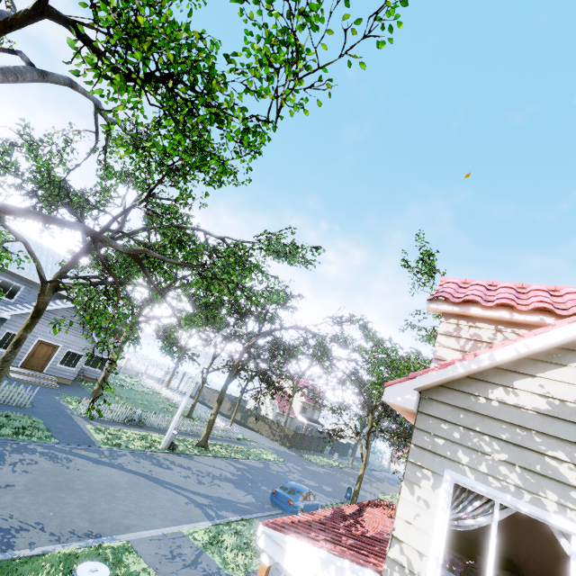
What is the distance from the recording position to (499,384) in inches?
171

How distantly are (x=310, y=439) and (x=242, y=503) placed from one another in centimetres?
2950

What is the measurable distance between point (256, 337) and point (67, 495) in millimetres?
16066

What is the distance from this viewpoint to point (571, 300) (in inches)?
198

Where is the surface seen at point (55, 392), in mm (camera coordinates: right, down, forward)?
(-15916, 7173, 19703)

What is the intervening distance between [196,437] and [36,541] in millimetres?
17253

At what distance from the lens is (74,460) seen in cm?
1255

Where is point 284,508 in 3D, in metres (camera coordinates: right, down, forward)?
(-0.17, 11.85, 15.52)

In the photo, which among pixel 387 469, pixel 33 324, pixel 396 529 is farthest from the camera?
pixel 387 469

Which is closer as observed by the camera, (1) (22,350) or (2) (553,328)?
(2) (553,328)

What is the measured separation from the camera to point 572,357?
409 cm

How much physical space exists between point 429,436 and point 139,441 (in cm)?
1895

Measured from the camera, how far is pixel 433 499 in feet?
13.4

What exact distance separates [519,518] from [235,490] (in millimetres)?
15072

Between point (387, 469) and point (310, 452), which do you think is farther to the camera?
point (387, 469)

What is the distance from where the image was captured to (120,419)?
19719 millimetres

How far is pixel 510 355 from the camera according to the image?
13.9 feet

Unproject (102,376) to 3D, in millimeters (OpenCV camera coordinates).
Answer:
(-13168, 6281, 20406)

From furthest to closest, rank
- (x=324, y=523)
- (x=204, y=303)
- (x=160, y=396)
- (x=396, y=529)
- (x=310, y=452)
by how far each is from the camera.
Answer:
(x=310, y=452), (x=160, y=396), (x=204, y=303), (x=324, y=523), (x=396, y=529)

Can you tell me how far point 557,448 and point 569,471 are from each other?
247mm

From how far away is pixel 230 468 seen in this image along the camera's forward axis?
2028cm

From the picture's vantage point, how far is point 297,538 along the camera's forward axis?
466 centimetres

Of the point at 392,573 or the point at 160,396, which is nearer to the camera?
the point at 392,573
